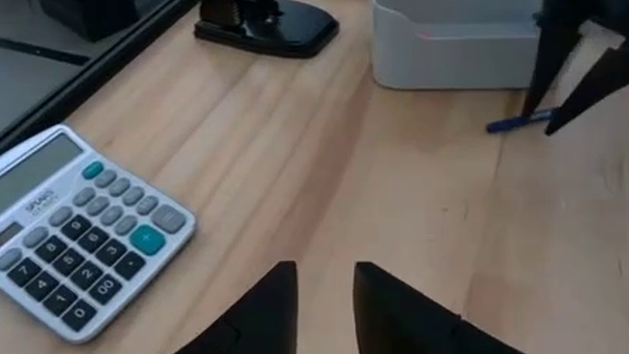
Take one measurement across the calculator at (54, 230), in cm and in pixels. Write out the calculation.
Real size ≈ 12.0 cm
Edge pixels: (3, 291), (113, 162)
Size in pixels = √((113 − 3)² + (291 − 162)²) = 170 px
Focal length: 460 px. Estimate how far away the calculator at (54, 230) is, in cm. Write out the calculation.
Depth = focal length × real size / size in pixels = 460 × 12.0 / 170 = 32.5 cm
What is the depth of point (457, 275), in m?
0.303
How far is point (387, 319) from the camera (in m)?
0.081
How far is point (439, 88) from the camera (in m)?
0.432
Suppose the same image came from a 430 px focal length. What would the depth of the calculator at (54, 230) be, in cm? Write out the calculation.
Depth = focal length × real size / size in pixels = 430 × 12.0 / 170 = 30.4 cm
